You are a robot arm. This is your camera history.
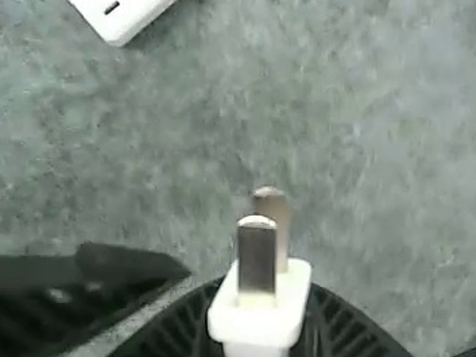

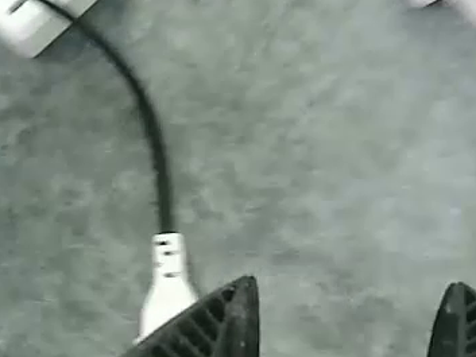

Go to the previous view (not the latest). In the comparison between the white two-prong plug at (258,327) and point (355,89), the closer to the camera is the white two-prong plug at (258,327).
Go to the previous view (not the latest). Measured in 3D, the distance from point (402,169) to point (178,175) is 9.2 centimeters.
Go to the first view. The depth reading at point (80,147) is 24.2 centimeters.
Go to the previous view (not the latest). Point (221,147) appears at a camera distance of 24.4 centimeters.
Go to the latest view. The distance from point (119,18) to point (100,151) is 4.9 centimeters.
